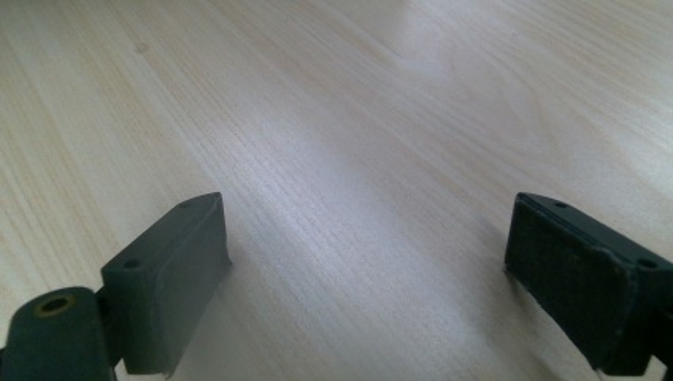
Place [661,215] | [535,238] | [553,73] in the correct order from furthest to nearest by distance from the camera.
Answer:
[553,73]
[661,215]
[535,238]

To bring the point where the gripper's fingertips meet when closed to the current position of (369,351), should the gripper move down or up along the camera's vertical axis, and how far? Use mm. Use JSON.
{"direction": "down", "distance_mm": 37}

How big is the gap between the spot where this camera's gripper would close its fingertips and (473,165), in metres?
0.042

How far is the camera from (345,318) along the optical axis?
0.096 meters

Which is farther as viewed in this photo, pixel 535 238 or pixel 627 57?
pixel 627 57

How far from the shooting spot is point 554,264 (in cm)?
7.3

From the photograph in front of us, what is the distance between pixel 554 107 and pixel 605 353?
0.098 m

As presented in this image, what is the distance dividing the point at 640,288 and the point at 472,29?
12.9 cm

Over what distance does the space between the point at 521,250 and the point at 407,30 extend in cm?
11.0

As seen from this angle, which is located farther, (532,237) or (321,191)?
(321,191)

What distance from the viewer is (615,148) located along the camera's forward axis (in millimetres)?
121

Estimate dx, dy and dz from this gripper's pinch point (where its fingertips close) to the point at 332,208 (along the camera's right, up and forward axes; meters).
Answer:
(-0.010, 0.001, -0.001)

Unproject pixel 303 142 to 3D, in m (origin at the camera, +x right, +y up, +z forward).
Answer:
(-0.011, 0.017, 0.124)

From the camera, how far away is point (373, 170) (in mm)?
118

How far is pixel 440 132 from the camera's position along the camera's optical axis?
0.411ft

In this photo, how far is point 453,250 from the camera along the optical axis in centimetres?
10.5

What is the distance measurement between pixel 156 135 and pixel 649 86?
19.1cm

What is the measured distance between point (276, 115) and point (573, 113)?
0.112 m

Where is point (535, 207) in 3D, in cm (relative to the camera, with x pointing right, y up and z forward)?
(4.5, -0.4, 7.8)

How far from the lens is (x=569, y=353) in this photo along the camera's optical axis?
0.091 metres

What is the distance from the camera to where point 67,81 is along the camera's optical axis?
0.138 meters

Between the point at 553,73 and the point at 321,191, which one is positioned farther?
the point at 553,73

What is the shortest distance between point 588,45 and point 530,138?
0.062m

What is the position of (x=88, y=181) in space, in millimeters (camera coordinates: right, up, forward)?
(-84, 3, 116)

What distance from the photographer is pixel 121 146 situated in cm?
12.3

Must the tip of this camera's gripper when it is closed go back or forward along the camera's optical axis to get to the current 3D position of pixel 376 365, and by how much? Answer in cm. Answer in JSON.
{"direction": "back", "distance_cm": 2.2}

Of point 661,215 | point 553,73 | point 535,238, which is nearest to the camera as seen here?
point 535,238
